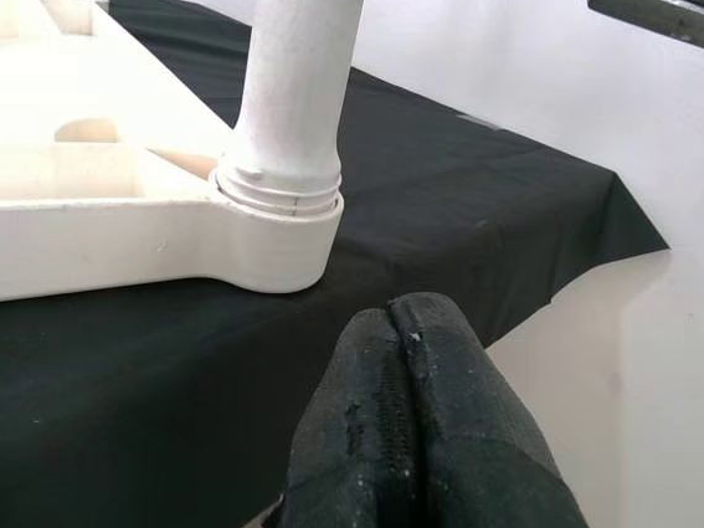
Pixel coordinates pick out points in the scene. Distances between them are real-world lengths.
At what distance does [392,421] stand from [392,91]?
68.4 centimetres

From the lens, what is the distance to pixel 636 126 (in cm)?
54.5

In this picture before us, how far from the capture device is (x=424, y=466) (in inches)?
2.36

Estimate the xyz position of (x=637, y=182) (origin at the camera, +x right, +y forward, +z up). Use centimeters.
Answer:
(31.9, 55.8, 9.2)

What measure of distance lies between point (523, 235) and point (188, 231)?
0.890 feet

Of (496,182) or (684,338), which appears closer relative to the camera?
(496,182)

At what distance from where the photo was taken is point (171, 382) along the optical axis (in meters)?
0.180

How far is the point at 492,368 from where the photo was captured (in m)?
0.071

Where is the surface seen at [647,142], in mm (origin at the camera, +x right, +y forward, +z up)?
(321, 543, 132)

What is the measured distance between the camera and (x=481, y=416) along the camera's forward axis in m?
0.060

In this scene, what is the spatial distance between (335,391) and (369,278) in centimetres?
19.7

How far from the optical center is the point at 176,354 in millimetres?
185

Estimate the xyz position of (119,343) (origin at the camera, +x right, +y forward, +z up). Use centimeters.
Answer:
(-8.3, 18.1, -2.8)

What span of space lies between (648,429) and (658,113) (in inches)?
15.04

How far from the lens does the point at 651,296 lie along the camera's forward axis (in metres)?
0.580

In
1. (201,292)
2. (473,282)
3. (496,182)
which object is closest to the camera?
(201,292)

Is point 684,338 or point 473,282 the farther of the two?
point 684,338

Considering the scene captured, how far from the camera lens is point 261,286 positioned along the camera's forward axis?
0.222 metres

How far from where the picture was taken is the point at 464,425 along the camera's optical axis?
0.060 meters

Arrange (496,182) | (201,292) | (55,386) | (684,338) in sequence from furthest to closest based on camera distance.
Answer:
(684,338) > (496,182) > (201,292) > (55,386)

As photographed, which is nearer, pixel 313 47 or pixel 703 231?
pixel 313 47

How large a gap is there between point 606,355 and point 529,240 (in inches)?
12.57

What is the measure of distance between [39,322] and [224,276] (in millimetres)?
72
